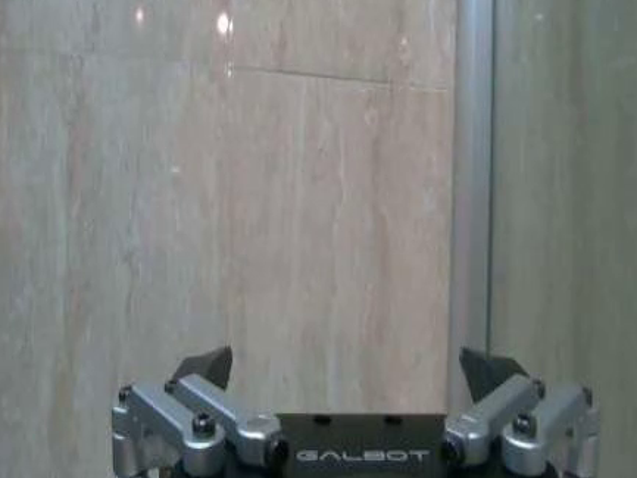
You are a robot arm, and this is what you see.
Looking through the camera, point (200, 240) is about 51.2 cm away.
The range from the camera to the wall at (215, 181) is 51.3 cm.
Measured from the camera, point (614, 364) is 54.2 cm away.
In this image, the depth of point (536, 156) is roughly 51.9 cm.
In this image, the depth of point (359, 72) is roughly 53.0 cm.
Measured point to point, point (431, 212) and the wall at (215, 181) are 24.1 cm apart.
From where the picture was taken, point (431, 212) is about 54.1 cm away.
Seen from the camera, point (40, 143) lies at a depth of 49.3 cm.
